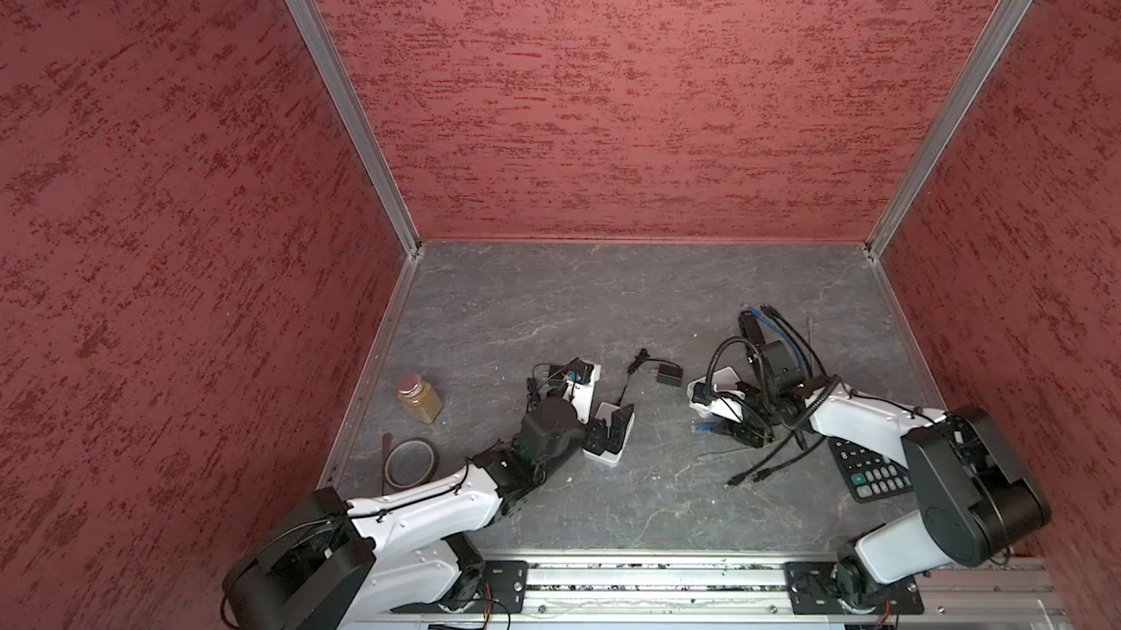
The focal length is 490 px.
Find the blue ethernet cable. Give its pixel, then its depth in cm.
(754, 310), 109.8 cm
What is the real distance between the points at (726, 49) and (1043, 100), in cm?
52.1
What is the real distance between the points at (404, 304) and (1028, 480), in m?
1.12
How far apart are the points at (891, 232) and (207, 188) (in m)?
1.36
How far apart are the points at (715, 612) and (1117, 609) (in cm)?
54.3
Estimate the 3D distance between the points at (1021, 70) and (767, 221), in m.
0.54
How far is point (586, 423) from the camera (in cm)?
74.7
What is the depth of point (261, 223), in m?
0.76
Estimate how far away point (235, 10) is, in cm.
70.6
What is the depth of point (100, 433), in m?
0.52
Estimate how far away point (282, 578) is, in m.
0.43
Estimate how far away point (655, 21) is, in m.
0.85
